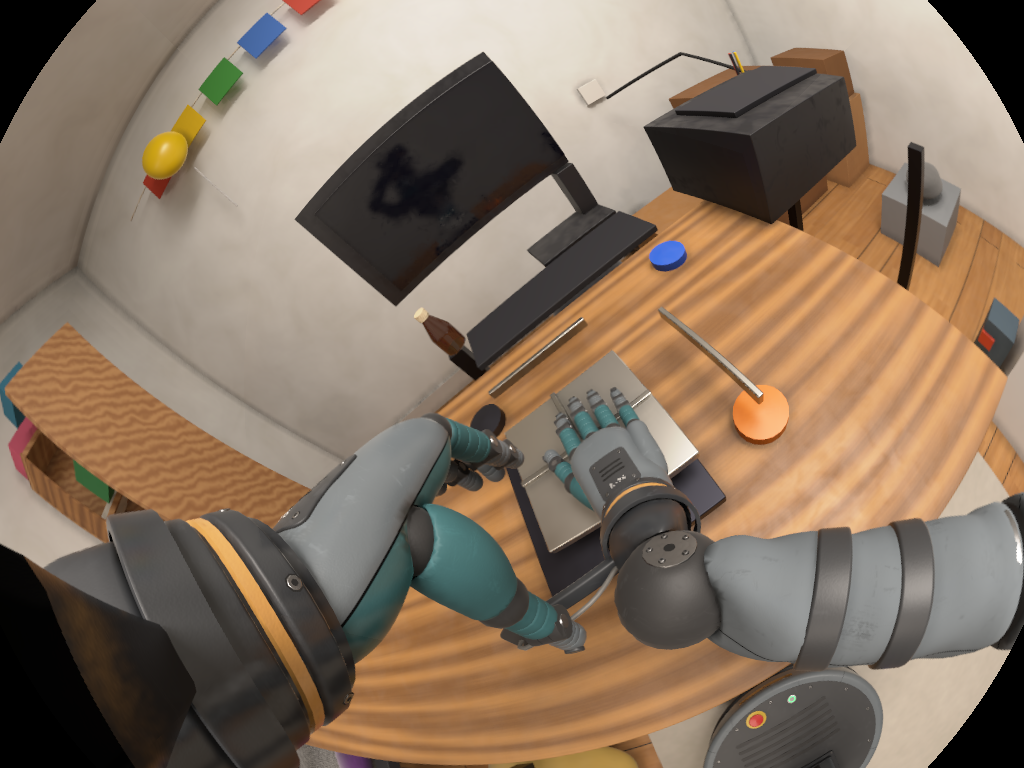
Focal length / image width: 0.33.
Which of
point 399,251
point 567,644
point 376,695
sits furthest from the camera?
point 399,251

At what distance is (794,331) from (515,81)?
156.2 centimetres

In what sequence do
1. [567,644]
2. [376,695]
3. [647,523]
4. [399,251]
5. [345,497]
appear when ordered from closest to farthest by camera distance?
[345,497], [567,644], [647,523], [376,695], [399,251]

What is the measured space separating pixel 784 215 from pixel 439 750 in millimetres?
2119

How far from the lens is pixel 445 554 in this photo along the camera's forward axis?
0.086 m

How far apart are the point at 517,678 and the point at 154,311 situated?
233.3 cm

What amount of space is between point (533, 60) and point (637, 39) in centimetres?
62.5

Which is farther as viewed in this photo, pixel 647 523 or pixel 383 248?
pixel 383 248

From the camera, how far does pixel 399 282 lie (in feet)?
2.518

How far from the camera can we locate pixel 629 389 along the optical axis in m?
0.370

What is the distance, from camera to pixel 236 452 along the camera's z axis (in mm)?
901

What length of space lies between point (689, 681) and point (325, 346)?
1948mm

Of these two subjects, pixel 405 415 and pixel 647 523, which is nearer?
pixel 647 523

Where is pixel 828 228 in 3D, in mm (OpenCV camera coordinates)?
(1529, -751, 1013)

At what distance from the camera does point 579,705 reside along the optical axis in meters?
0.248

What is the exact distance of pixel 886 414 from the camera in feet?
0.670

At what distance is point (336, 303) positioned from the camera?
1.549 m

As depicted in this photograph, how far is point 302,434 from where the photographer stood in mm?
1962

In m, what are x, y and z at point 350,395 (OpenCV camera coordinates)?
(-0.975, 0.069, 1.902)

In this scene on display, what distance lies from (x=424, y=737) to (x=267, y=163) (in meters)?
1.930

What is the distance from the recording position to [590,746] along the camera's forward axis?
0.680 ft

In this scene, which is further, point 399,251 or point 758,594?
point 399,251

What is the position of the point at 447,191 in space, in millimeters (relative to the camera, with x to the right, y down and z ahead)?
(-144, -429, 668)
